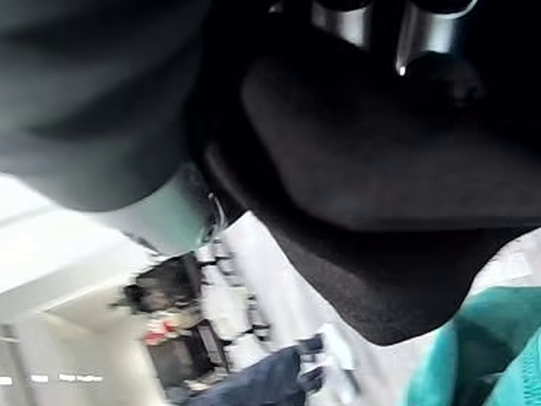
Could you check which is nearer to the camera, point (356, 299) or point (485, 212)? point (485, 212)
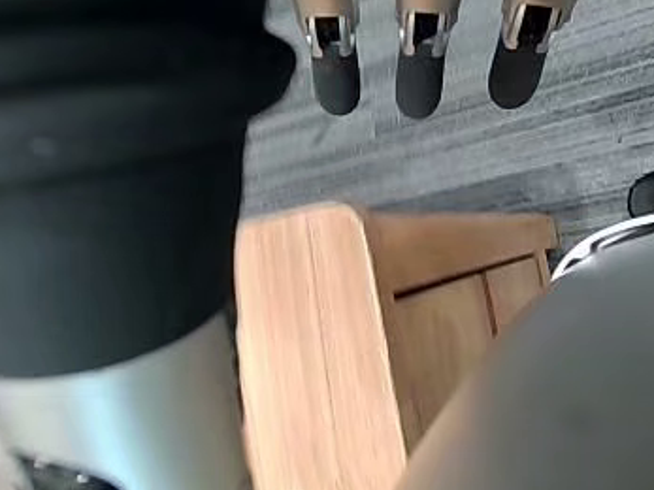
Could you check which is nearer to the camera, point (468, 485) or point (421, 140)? point (468, 485)
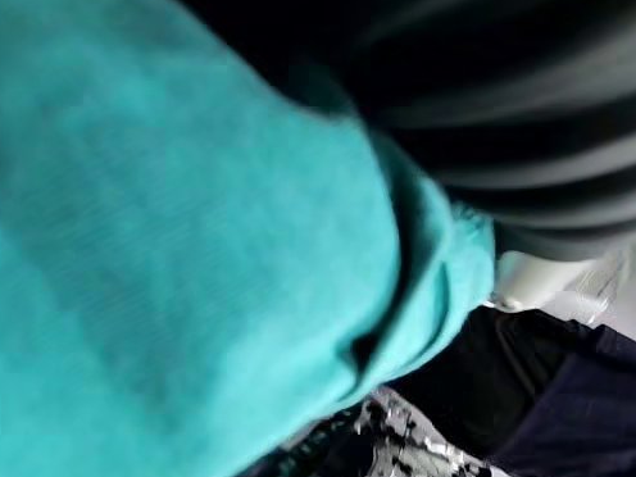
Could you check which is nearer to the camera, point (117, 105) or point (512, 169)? point (117, 105)
